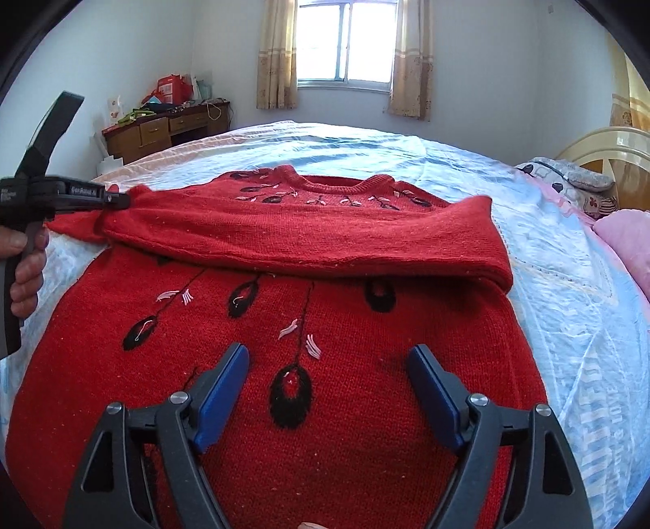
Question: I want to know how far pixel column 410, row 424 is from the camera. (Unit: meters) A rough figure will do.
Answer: Approximately 0.09 m

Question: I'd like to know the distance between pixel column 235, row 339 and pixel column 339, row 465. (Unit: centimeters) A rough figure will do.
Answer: Approximately 8 cm

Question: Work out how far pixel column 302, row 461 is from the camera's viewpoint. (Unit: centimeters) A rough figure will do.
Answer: Approximately 8 cm

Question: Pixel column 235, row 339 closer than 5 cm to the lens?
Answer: Nope

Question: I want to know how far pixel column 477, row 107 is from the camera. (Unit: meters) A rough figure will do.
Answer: Approximately 1.34 m

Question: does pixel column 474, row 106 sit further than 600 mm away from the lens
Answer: Yep

